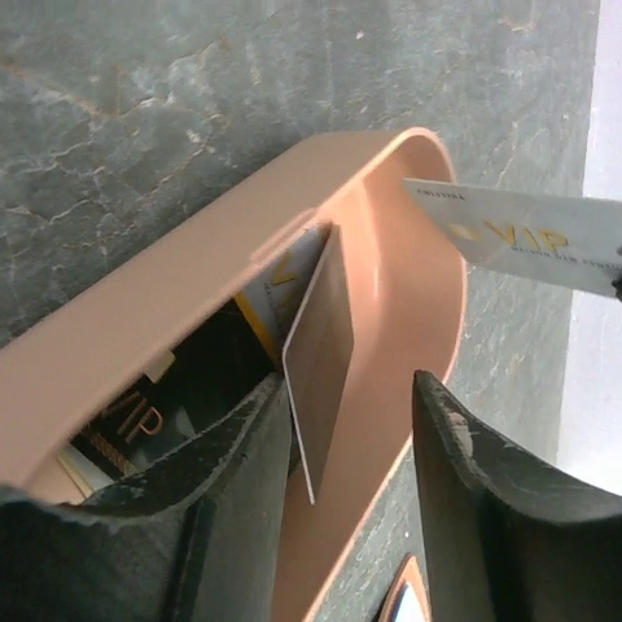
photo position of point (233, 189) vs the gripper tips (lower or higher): Higher
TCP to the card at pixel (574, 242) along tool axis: 3.7 cm
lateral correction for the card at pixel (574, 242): Right
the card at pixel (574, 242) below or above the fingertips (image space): Above
